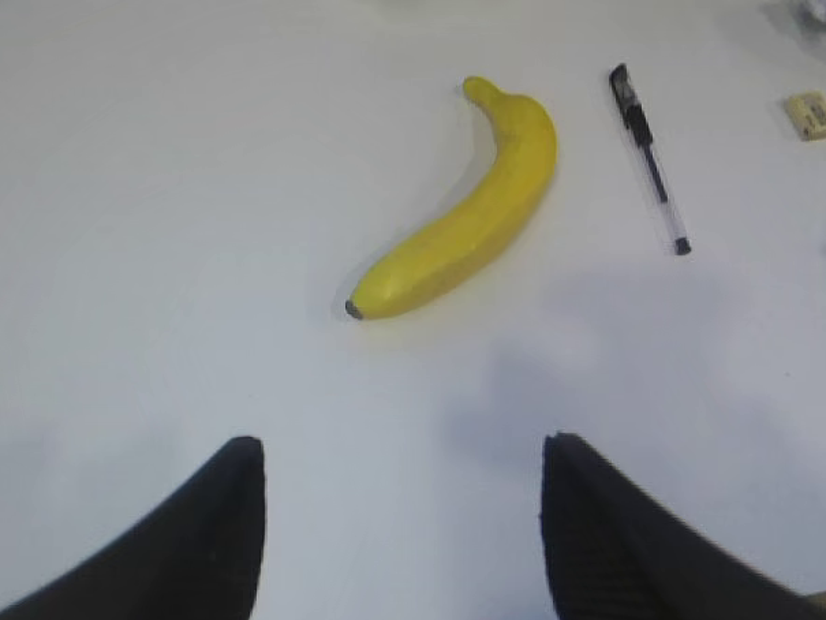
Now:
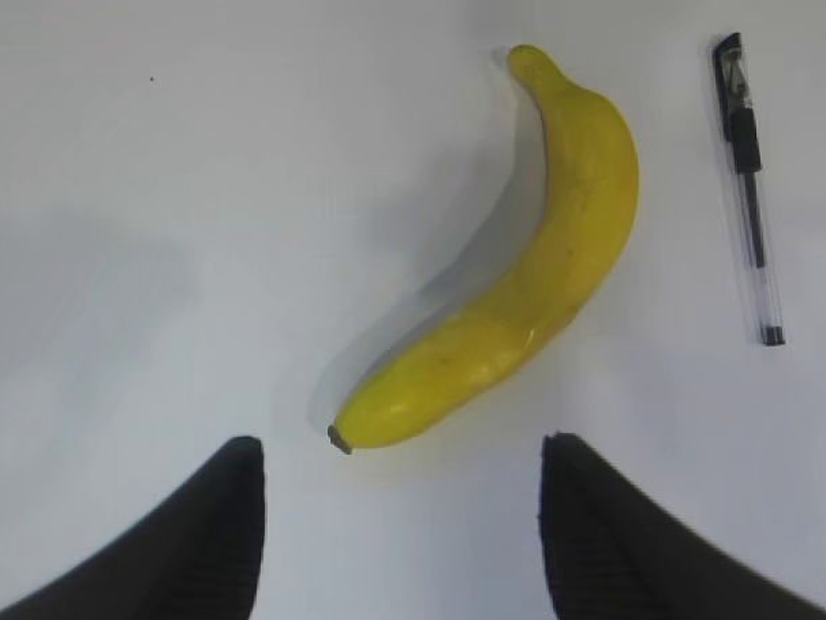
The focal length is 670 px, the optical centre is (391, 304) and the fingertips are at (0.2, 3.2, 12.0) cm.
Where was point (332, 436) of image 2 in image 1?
[348, 308]
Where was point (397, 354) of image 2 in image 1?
[394, 251]
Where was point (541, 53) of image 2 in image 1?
[484, 80]
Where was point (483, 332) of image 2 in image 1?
[458, 231]
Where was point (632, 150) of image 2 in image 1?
[549, 120]
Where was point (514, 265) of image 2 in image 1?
[472, 189]
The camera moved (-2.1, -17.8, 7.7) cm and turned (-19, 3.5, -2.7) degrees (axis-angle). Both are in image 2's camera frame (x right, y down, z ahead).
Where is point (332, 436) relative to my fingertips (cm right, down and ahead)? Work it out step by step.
In image 1: (348, 308)
Lens distortion: small
With the camera's turn undone = (348, 308) rotated by (19, -3.5, 2.7) degrees = (308, 74)
Disparity in y = 74 - 436 = -362 px
Pixels from centre = 74 - 304 = -230 px
Depth = (focal length * move down - pixels from centre * move ahead) / disparity = (670 * (-17.8) - (-230) * 7.7) / (-362) = (-11926 - (-1771)) / (-362) = -10155 / (-362) = 28.1 cm
Right of the camera = (x - centre x) * depth / focal length = (332 - 391) * 28.1 / 670 = -2.5 cm
Down from the camera = (y - centre y) * depth / focal length = (436 - 304) * 28.1 / 670 = 5.5 cm
Offset = (right, down, depth) - fingertips = (-2.5, 5.5, 28.1) - (0.2, 3.2, 12.0) = (-2.7, 2.3, 16.1) cm
Is that point where the fingertips would close? no
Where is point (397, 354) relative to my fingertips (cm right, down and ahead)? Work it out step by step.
In image 1: (394, 251)
Lens distortion: small
With the camera's turn undone = (394, 251) rotated by (19, -3.5, 2.7) degrees = (359, 11)
Disparity in y = 11 - 354 = -343 px
Pixels from centre = 11 - 304 = -293 px
Depth = (focal length * move down - pixels from centre * move ahead) / disparity = (670 * (-17.8) - (-293) * 7.7) / (-343) = (-11926 - (-2256.1)) / (-343) = -9669.9 / (-343) = 28.2 cm
Right of the camera = (x - centre x) * depth / focal length = (397 - 391) * 28.2 / 670 = 0.3 cm
Down from the camera = (y - centre y) * depth / focal length = (354 - 304) * 28.2 / 670 = 2.1 cm
Offset = (right, down, depth) - fingertips = (0.3, 2.1, 28.2) - (0.2, 3.2, 12.0) = (0.1, -1.1, 16.2) cm
Is that point where the fingertips would close? no
